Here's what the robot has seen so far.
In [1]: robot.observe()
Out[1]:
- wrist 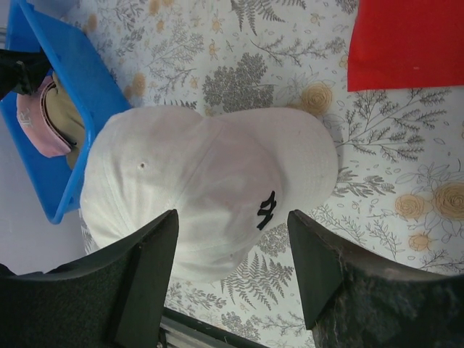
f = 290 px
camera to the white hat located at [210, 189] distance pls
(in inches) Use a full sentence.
The white hat located at [210, 189] appears at a camera distance of 8.7 inches.
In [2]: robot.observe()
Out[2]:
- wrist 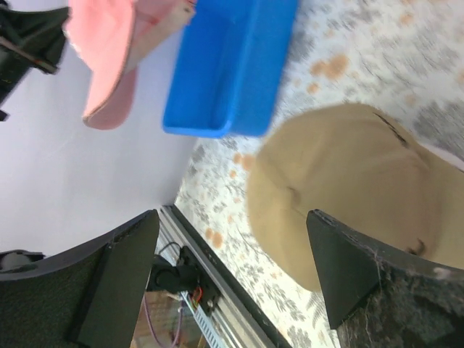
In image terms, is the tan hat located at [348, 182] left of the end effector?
nope
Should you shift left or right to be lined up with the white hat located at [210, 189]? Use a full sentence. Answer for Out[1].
The white hat located at [210, 189] is positioned to the gripper's left.
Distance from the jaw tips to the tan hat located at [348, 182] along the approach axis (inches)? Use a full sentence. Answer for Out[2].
Ignoring sideways offset, the tan hat located at [348, 182] is ahead of the fingertips along the gripper's axis by 1.9 inches.
